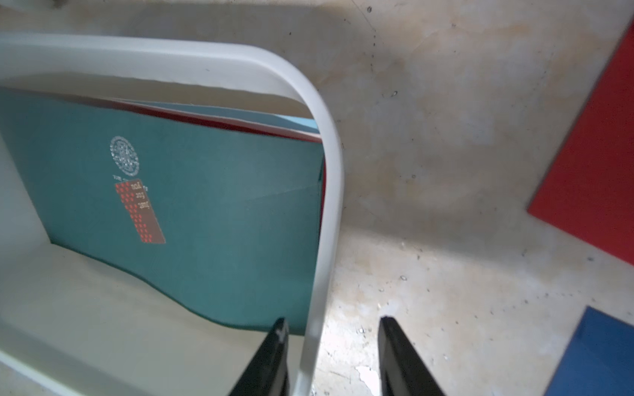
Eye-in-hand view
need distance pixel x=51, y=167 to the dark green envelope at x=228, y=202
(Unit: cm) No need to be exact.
13cm
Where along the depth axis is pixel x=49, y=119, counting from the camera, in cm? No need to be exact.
15cm
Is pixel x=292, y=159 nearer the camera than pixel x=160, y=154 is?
yes
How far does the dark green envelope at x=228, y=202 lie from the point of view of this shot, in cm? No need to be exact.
13cm
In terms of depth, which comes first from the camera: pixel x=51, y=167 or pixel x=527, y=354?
pixel x=527, y=354
